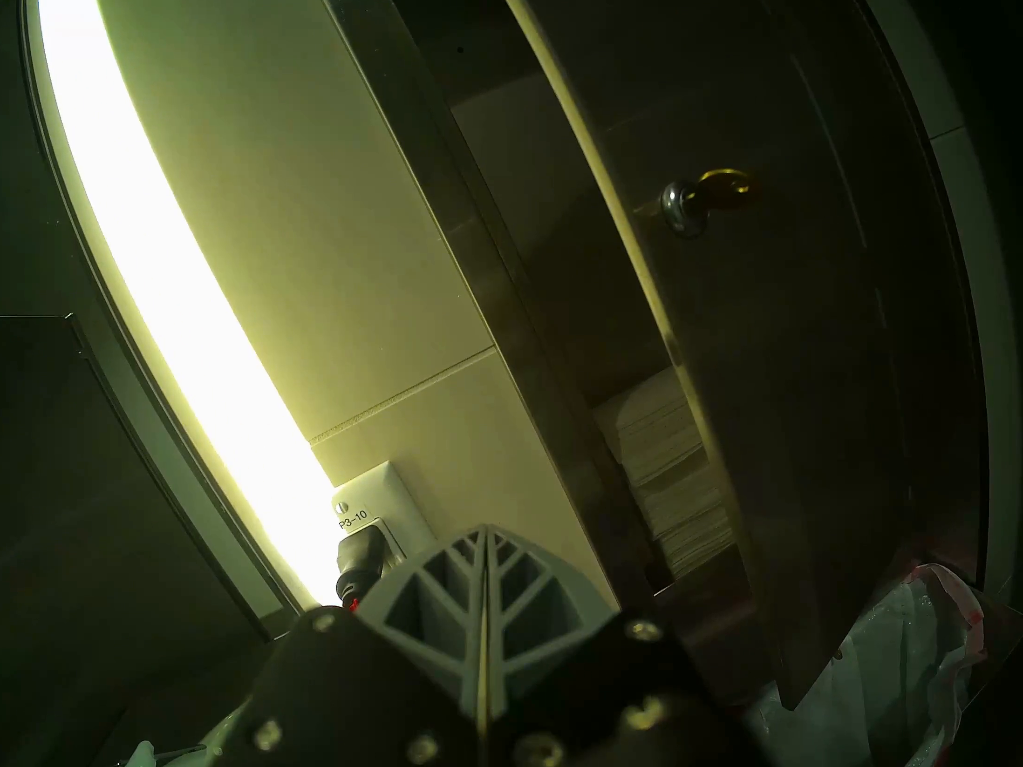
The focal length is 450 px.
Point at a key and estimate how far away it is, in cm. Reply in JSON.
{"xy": [724, 186], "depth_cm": 14.0}
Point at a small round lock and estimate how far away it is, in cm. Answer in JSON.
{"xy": [678, 203], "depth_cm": 15.3}
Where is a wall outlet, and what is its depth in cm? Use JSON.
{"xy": [381, 515], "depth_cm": 26.3}
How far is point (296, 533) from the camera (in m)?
0.252
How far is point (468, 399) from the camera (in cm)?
26.5
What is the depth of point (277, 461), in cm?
25.2
